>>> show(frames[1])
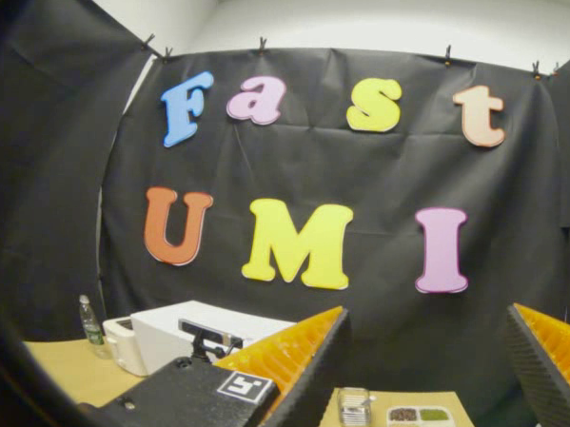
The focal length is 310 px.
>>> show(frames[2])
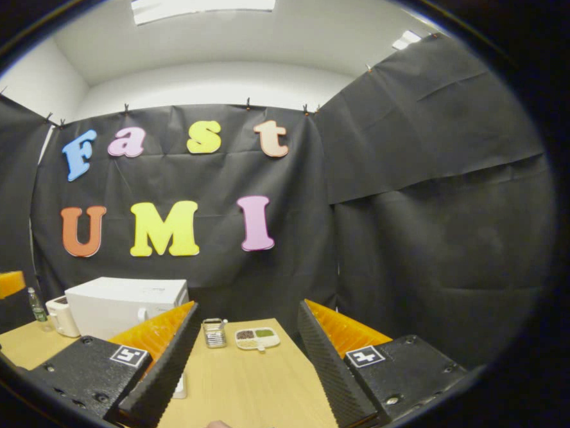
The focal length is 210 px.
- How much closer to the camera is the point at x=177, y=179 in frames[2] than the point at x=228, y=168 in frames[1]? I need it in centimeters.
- 16.9 cm
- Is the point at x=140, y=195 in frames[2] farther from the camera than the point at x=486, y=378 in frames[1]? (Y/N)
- Y
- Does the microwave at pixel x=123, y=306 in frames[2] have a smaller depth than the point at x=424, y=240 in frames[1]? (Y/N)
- Y
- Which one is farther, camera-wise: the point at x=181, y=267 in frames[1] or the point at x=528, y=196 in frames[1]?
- the point at x=181, y=267 in frames[1]
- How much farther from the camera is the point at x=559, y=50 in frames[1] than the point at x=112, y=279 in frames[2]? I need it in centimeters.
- 21.2 cm
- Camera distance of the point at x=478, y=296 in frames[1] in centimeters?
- ~79.8 cm
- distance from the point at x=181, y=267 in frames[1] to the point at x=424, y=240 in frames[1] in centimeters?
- ~90.0 cm
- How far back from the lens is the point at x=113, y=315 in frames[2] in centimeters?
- ~41.7 cm
